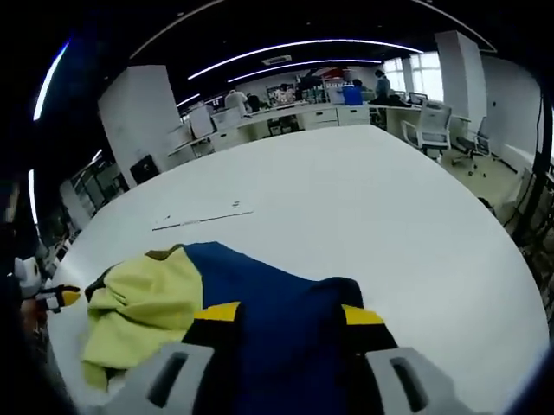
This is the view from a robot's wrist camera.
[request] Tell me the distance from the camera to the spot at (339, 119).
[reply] I'd say 1760 mm.
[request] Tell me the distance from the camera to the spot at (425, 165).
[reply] I'd say 335 mm.
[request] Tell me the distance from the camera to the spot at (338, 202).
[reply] I'd say 291 mm.
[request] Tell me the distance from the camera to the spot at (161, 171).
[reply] I'd say 2125 mm.
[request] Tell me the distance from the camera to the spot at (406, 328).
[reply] I'd say 119 mm.
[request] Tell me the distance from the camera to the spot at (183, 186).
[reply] I'd say 562 mm.
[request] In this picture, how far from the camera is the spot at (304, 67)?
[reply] The camera is 4224 mm from the spot at (304, 67).
